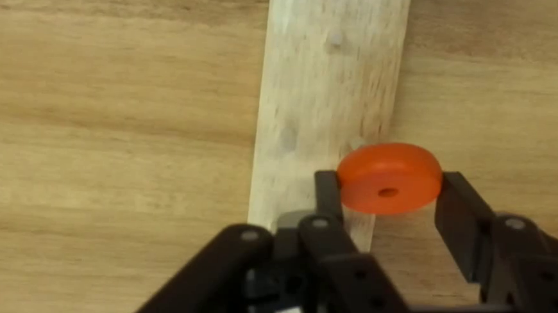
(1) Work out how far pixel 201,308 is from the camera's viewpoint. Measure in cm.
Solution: 9.4 cm.
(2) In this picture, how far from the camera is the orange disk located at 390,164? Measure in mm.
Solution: 152 mm.
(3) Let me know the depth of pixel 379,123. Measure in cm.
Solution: 19.2 cm.
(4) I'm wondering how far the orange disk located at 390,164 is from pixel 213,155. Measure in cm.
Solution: 8.2 cm.
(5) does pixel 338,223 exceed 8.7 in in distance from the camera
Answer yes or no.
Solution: No.
